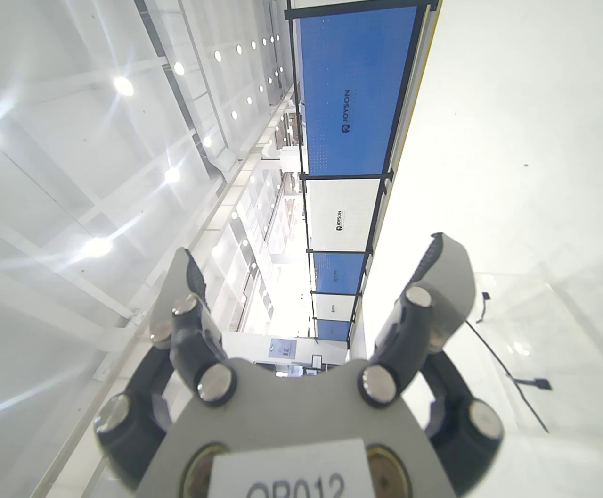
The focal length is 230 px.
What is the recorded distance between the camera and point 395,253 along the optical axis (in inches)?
19.23

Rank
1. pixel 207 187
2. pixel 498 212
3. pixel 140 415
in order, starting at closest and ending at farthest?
pixel 140 415, pixel 498 212, pixel 207 187

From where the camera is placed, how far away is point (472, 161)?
0.764 feet

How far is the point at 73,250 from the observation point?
8.899 ft

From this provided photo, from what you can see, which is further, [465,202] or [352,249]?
[352,249]

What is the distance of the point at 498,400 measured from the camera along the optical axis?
0.618ft

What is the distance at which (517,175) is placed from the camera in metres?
0.18

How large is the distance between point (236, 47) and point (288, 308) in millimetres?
6205

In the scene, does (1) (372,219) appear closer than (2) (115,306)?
Yes

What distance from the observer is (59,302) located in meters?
2.80

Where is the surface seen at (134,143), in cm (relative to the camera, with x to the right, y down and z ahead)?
(-244.5, -132.7, 300.1)

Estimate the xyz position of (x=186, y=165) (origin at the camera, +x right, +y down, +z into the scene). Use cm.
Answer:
(-238.4, -142.9, 425.7)

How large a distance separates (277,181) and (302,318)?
167.76 inches

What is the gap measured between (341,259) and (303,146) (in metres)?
1.90

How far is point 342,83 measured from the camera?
1.93 metres

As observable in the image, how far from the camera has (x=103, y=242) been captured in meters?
3.07

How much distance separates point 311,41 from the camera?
5.705 feet

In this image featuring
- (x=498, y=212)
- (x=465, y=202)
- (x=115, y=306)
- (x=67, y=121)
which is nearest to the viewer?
(x=498, y=212)

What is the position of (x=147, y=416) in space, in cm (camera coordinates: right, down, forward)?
(-4.7, 5.3, 6.1)

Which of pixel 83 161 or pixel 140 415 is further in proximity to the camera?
pixel 83 161

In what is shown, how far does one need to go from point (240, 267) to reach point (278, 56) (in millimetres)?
6233

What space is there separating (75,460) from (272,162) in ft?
22.55

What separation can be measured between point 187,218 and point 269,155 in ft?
10.58
